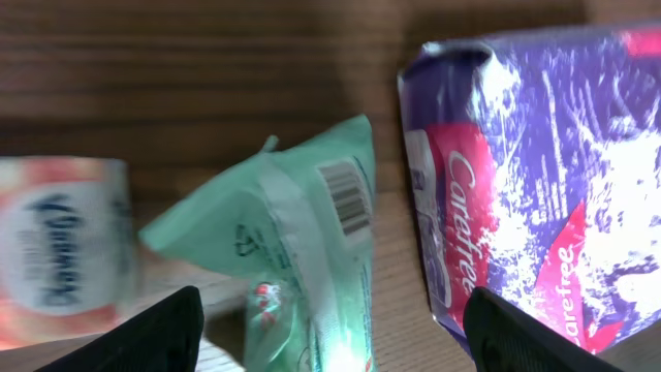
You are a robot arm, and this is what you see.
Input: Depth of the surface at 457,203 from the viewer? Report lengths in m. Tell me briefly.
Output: I'd say 0.12 m.
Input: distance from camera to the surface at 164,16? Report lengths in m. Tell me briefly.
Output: The camera is 0.12 m from the surface at 164,16.
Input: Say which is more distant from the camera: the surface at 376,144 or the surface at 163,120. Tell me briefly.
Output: The surface at 376,144 sits farther back.
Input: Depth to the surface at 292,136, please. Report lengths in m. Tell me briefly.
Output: It's 0.14 m away.
